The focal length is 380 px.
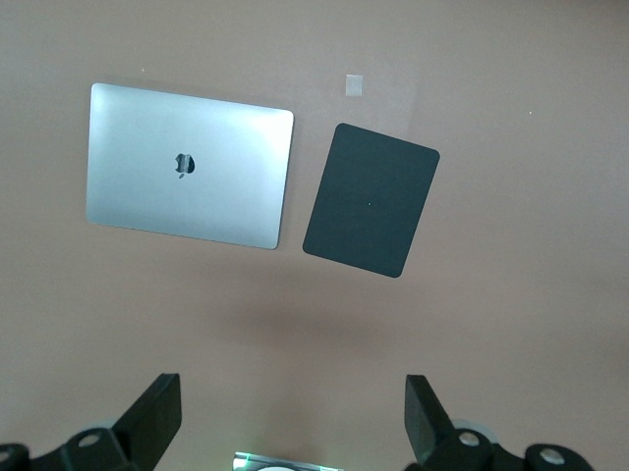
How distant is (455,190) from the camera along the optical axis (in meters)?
0.58

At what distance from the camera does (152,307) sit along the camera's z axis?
627 millimetres

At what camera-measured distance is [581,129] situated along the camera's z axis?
0.56m

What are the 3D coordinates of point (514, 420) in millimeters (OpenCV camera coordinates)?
(337, 310, 647)

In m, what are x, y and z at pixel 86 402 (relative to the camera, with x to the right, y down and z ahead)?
(-0.403, 0.285, 0.659)

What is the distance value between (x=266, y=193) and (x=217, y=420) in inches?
15.93

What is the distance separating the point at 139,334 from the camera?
635 millimetres

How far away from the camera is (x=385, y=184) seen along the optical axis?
23.01 inches

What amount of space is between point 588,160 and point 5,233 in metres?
0.92

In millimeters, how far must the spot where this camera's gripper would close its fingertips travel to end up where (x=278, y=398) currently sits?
531

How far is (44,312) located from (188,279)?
0.26m

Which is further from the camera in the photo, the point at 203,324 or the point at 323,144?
the point at 203,324

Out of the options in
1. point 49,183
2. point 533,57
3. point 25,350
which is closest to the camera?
point 533,57

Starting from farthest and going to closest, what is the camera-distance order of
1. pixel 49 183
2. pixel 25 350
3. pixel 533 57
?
pixel 25 350 > pixel 49 183 > pixel 533 57

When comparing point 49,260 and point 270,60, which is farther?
point 49,260

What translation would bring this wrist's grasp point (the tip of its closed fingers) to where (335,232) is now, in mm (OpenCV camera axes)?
(39, -74, 434)

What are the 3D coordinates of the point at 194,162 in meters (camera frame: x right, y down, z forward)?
(-0.187, -0.117, 0.575)

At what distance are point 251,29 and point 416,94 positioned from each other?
26.0cm

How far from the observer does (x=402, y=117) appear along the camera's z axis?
1.863 ft

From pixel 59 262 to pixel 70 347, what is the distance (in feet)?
0.49

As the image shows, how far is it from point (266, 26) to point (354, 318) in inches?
18.27

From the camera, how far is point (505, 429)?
65.0cm

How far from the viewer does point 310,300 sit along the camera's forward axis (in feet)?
2.03

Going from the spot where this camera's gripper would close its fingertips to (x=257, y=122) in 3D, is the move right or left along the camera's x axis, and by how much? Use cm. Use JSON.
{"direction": "left", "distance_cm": 7.9}

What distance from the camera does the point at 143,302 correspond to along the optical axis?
626 mm

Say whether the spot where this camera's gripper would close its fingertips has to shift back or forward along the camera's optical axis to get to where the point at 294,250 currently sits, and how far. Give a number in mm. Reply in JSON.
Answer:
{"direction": "forward", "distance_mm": 441}

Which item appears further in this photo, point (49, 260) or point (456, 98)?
point (49, 260)
